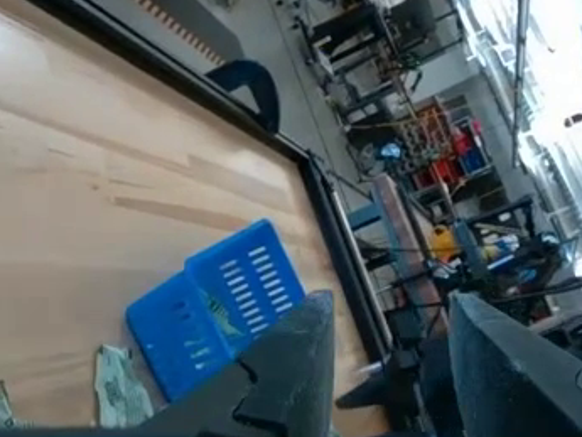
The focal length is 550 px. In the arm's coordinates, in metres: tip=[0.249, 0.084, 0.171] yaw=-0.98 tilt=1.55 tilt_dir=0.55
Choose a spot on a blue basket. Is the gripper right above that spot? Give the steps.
Blue basket: pixel (204, 314)
Spot straight below the gripper: left of the picture
Error right in the picture: about 0.050 m
Error up in the picture: about 0.164 m
Picture right, in the arm's axes = (cos(yaw), sin(yaw)) = (cos(-0.98), sin(-0.98)) = (0.557, -0.830)
Picture up, in the arm's axes = (-sin(yaw), cos(yaw)) = (0.830, 0.557)
Move = error right * picture right + error up * picture up = 0.050 * (0.557, -0.830) + 0.164 * (0.830, 0.557) = (0.164, 0.050) m
New position = tip + move = (0.249, 0.084) + (0.164, 0.050) = (0.413, 0.134) m
Length of the move = sqrt(0.164^2 + 0.050^2) = 0.171 m
Lined up (within 0.02 m)? 0.171 >= 0.02, so no
